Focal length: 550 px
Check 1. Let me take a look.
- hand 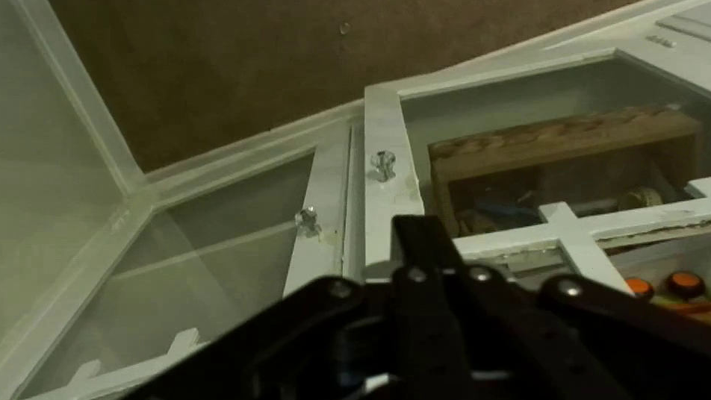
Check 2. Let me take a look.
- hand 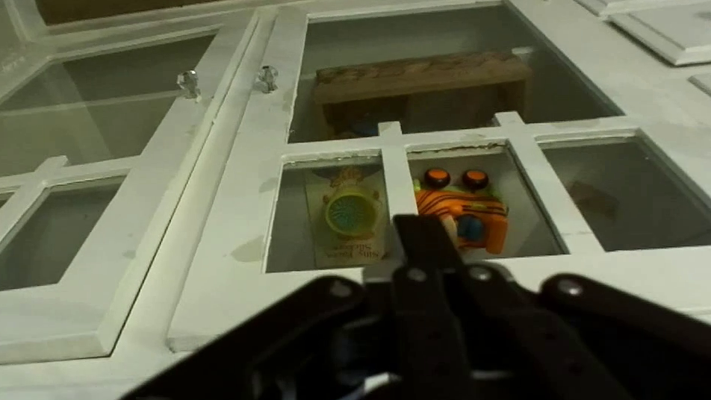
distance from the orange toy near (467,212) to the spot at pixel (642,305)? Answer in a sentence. The segment joining the orange toy near (467,212) and the spot at pixel (642,305) has a length of 47.4 cm.
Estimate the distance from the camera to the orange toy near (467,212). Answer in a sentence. The distance from the camera to the orange toy near (467,212) is 59.0 cm.
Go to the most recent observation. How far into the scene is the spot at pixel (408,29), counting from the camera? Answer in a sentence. The camera's distance to the spot at pixel (408,29) comes out to 106.1 cm.
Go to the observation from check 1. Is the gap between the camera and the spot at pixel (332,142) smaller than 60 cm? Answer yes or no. no
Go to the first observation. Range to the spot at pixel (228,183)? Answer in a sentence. The z-distance from the camera to the spot at pixel (228,183) is 105.7 cm.
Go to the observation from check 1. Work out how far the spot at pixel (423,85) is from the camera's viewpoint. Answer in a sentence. Looking through the camera, the spot at pixel (423,85) is about 101.7 cm away.
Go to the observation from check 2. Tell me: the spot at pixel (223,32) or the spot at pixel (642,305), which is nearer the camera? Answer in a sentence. In the depth comparison of the spot at pixel (223,32) and the spot at pixel (642,305), the closer one is the spot at pixel (642,305).
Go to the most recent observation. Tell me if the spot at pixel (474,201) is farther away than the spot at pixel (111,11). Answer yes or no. no
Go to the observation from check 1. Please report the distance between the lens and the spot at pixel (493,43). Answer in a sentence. Looking through the camera, the spot at pixel (493,43) is about 109.3 cm away.
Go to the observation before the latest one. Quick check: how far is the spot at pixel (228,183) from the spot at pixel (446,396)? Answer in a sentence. The estimated distance from the spot at pixel (446,396) to the spot at pixel (228,183) is 101.1 cm.
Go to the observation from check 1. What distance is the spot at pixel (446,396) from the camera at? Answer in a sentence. The estimated depth of the spot at pixel (446,396) from the camera is 8.3 cm.
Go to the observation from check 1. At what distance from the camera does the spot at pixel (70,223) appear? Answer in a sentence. Along the camera's viewing axis, the spot at pixel (70,223) is 97.5 cm out.
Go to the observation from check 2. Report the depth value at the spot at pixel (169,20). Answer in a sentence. Relative to the camera, the spot at pixel (169,20) sits at a depth of 113.2 cm.
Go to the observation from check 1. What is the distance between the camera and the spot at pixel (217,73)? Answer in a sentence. The camera's distance to the spot at pixel (217,73) comes out to 113.0 cm.
